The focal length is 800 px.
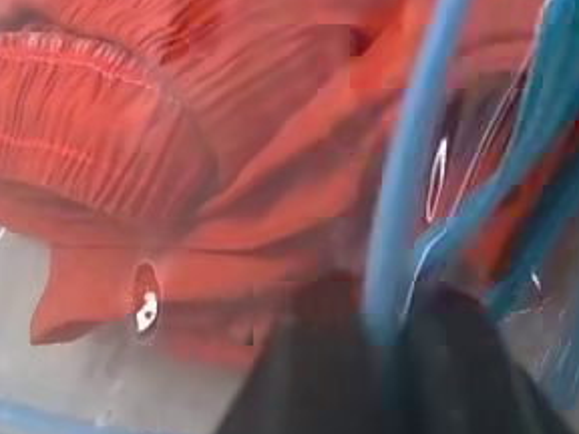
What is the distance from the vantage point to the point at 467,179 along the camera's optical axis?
98mm

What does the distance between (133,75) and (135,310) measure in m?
0.039

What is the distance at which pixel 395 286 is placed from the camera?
88mm

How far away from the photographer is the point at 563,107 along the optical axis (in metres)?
0.093

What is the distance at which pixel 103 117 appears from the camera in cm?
12.6

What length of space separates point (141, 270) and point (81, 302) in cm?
1.7

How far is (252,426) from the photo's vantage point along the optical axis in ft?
0.221

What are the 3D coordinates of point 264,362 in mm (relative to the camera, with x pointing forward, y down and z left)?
(73, 14, 2)

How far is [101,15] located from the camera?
12.9 cm

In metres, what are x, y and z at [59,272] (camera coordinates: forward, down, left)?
(0.144, 0.010, 0.041)

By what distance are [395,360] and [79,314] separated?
7.9 centimetres

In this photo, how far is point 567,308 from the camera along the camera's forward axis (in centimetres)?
12.6

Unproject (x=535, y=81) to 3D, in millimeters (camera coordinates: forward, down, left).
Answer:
(91, -16, -29)

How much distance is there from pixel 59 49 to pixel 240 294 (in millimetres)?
52

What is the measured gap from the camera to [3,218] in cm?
14.4

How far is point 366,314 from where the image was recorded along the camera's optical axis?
8.5cm
